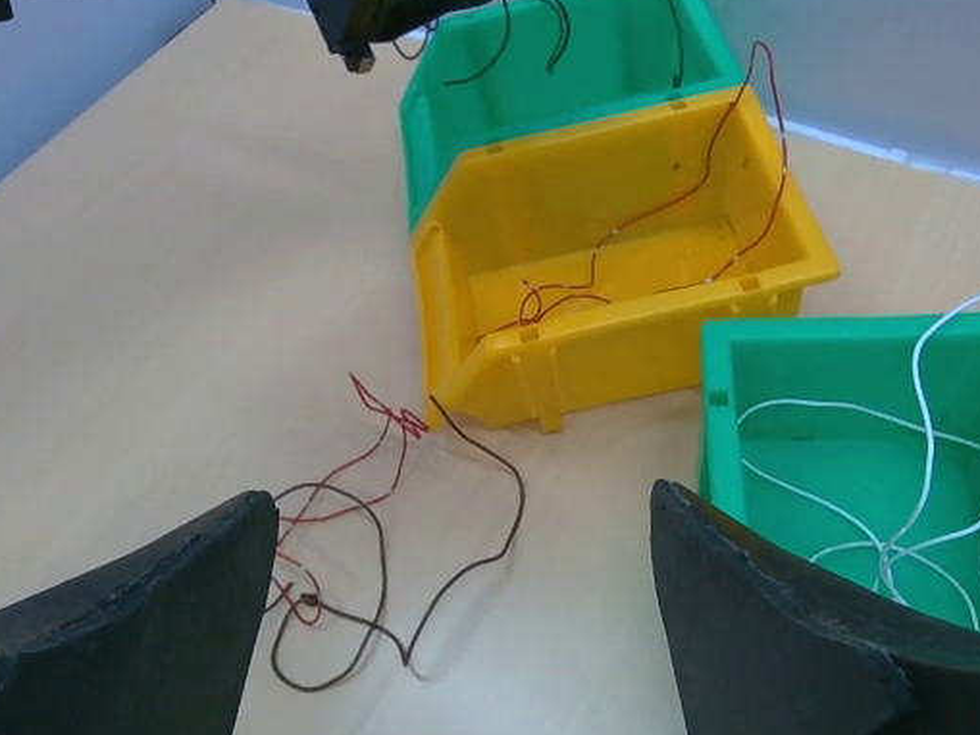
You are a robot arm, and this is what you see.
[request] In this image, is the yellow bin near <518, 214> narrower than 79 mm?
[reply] no
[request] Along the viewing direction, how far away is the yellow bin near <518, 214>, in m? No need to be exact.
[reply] 0.39
